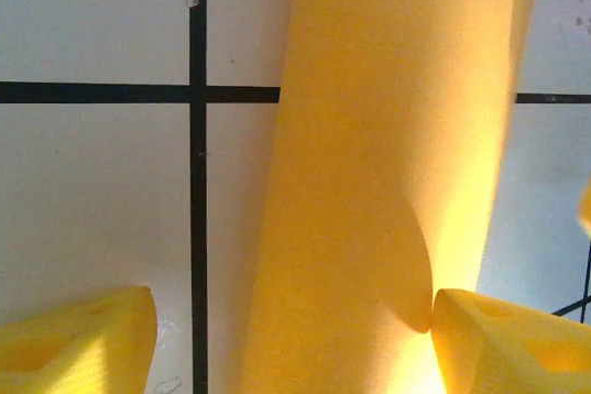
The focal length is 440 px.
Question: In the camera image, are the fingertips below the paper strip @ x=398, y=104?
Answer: Yes.

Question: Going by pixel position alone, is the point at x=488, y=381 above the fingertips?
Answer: No.

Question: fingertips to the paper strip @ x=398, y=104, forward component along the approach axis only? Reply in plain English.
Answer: Around 0.014 metres forward.

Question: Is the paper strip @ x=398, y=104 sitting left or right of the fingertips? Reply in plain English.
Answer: I'd say right.

